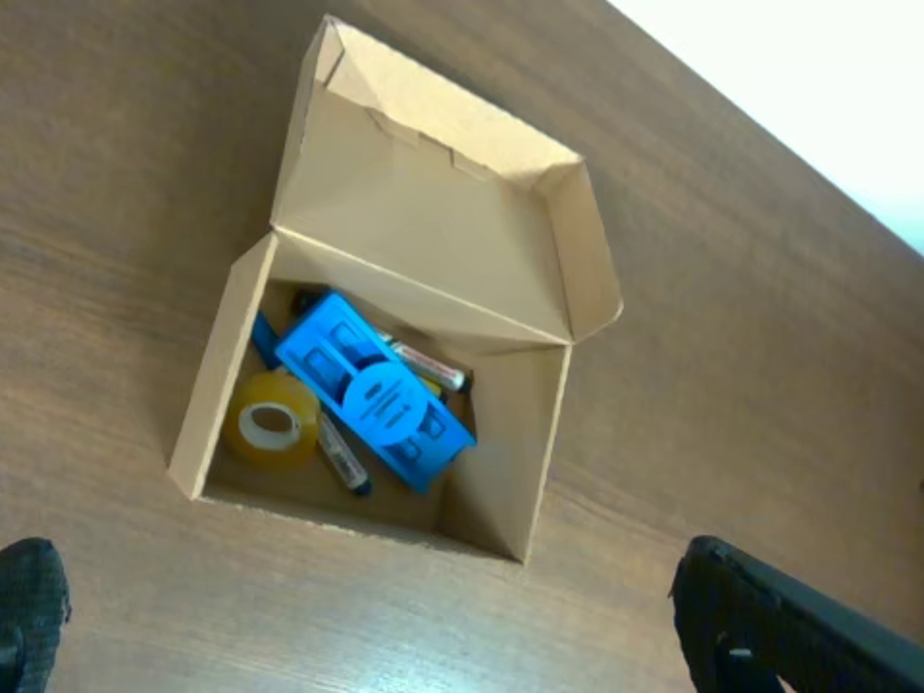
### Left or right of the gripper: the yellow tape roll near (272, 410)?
Left.

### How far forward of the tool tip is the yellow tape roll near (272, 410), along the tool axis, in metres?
0.252 m.

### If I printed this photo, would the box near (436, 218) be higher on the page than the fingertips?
Yes.

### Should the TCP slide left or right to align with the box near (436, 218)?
Right.

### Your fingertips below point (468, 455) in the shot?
Yes.

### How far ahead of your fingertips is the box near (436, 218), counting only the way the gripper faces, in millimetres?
297 mm.

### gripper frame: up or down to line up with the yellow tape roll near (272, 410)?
Down.

